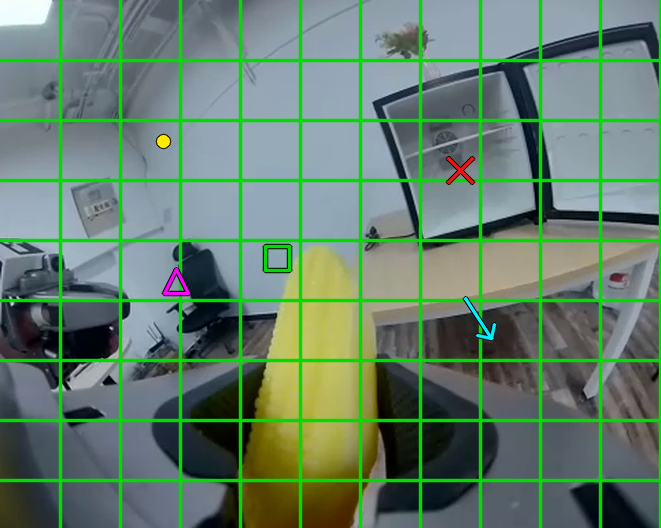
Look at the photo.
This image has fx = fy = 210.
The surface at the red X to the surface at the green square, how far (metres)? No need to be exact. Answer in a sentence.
The real-world distance between the surface at the red X and the surface at the green square is approximately 1.5 m.
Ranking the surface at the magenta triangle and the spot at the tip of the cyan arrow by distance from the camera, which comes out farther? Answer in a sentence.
Of the surface at the magenta triangle and the spot at the tip of the cyan arrow, the camera is farther from the surface at the magenta triangle.
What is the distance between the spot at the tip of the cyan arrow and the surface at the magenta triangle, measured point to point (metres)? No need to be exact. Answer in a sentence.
The spot at the tip of the cyan arrow and the surface at the magenta triangle sit about 2.8 m from each other.
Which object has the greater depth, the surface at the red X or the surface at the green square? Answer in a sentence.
Comparing the surface at the red X with the surface at the green square, the object at greater depth is the surface at the green square.
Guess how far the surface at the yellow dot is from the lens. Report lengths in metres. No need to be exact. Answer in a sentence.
Relative to the camera, the surface at the yellow dot sits at a depth of 1.5 m.
